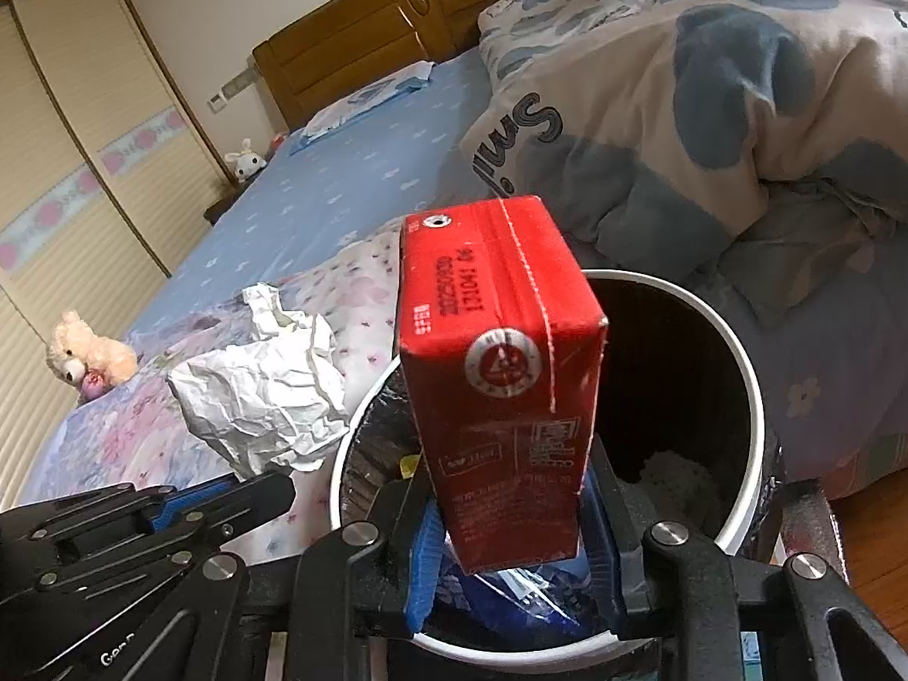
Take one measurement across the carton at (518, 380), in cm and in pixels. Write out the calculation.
True size ≈ 3.0 cm
Opposite edges: (410, 399), (600, 367)
Apparent size = √((600 − 410)² + (399 − 367)²) = 193 px
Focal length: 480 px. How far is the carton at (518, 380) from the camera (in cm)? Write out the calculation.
Distance = focal length × true size ÷ apparent size = 480 × 3.0 ÷ 193 = 7.5 cm
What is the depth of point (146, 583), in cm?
8.5
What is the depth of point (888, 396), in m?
0.382
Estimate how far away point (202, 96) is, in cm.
207.3
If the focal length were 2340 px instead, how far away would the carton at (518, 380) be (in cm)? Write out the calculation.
Distance = focal length × true size ÷ apparent size = 2340 × 3.0 ÷ 193 = 36.4 cm
